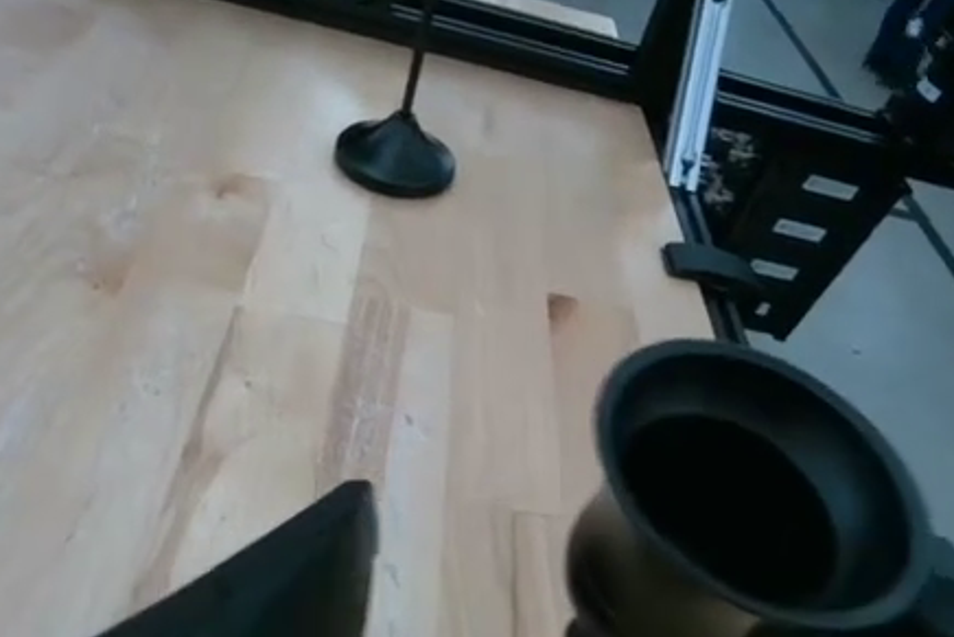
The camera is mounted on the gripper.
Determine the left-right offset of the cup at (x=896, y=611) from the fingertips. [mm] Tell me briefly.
Estimate: 29 millimetres right.

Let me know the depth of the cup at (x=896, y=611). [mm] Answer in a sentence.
I'd say 63 millimetres.

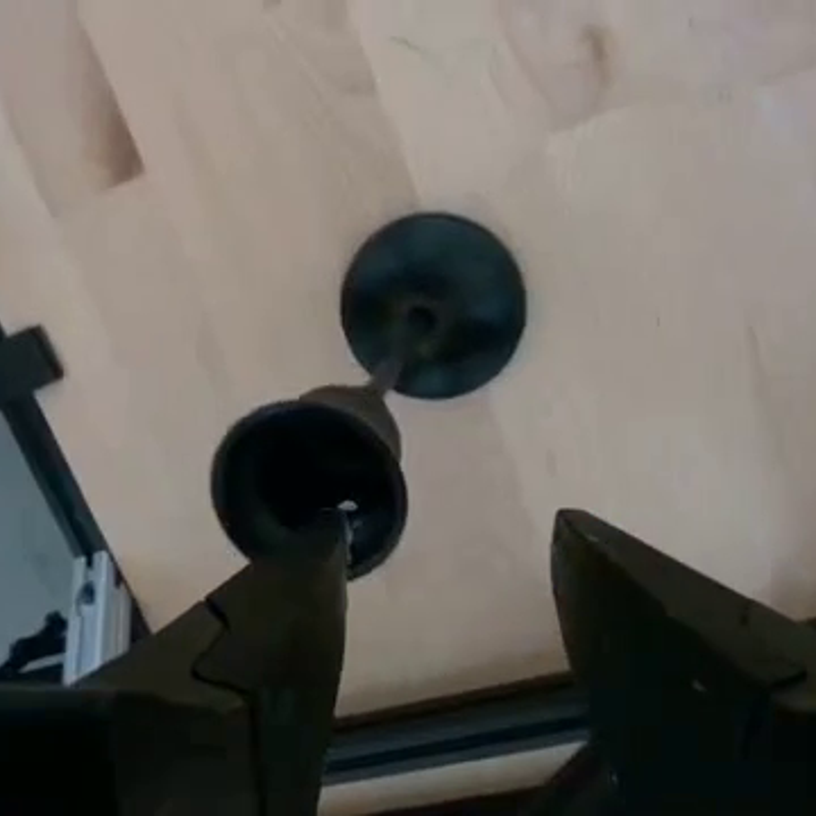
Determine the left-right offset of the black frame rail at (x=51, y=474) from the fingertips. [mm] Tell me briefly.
Estimate: 162 millimetres left.

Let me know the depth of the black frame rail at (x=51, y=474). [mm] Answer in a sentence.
I'd say 340 millimetres.

